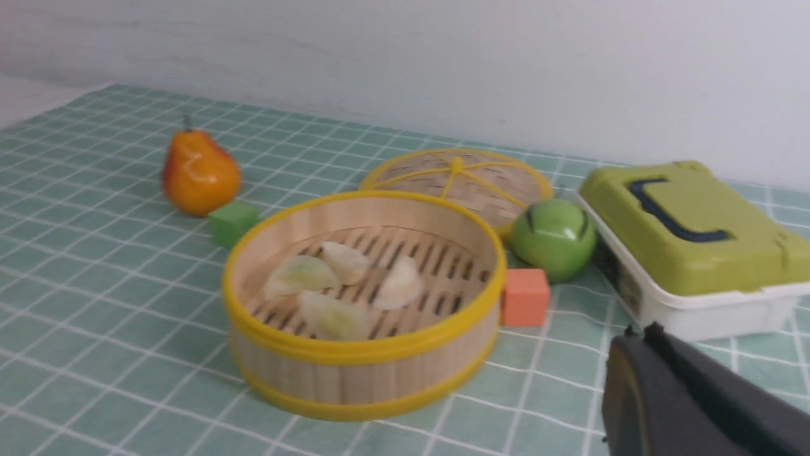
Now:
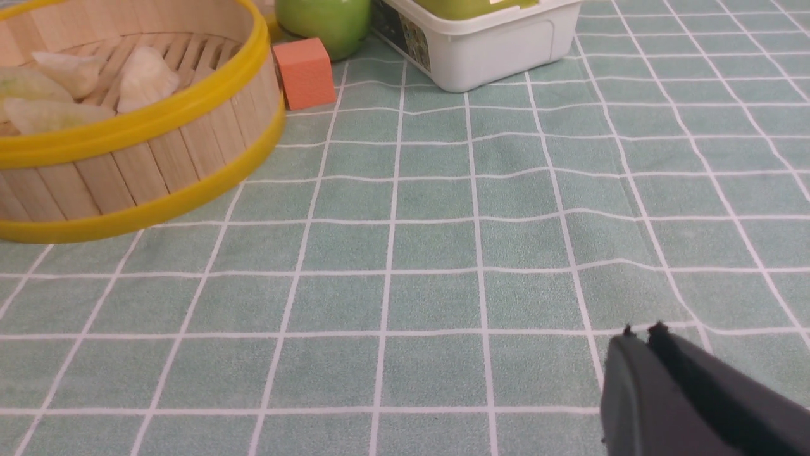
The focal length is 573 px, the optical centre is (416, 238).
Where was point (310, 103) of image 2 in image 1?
[521, 324]
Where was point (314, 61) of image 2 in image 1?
[535, 294]
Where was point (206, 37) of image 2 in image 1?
[449, 243]
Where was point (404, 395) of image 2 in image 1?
out of view
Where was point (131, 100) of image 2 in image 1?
[384, 300]
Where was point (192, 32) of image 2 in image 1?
[437, 235]
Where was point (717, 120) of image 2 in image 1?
out of view
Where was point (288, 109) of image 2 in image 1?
[502, 325]
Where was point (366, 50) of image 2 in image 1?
[579, 277]
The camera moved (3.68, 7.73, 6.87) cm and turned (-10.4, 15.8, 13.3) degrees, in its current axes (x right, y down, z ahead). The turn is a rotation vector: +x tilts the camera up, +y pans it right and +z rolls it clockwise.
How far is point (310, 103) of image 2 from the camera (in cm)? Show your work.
Same point in image 1: (521, 324)
Lens distortion: small
Corrected for the turn = (521, 324) rotated by (10.4, -15.8, -13.3) degrees = (367, 211)
Parallax in y = 211 - 103 = 108 px
Pixels from centre = 211 - 238 = -27 px
Depth = (focal length * move down - pixels from centre * move ahead) / parallax = (573 * 7.73 - (-27) * 6.87) / 108 = (4429.29 - (-185.49)) / 108 = 4614.78 / 108 = 42.7 cm
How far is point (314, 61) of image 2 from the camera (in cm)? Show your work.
Same point in image 1: (535, 294)
Lens distortion: small
Corrected for the turn = (535, 294) rotated by (10.4, -15.8, -13.3) degrees = (374, 180)
Parallax in y = 180 - 61 = 119 px
Pixels from centre = 180 - 238 = -58 px
Depth = (focal length * move down - pixels from centre * move ahead) / parallax = (573 * 7.73 - (-58) * 6.87) / 119 = (4429.29 - (-398.46)) / 119 = 4827.75 / 119 = 40.6 cm
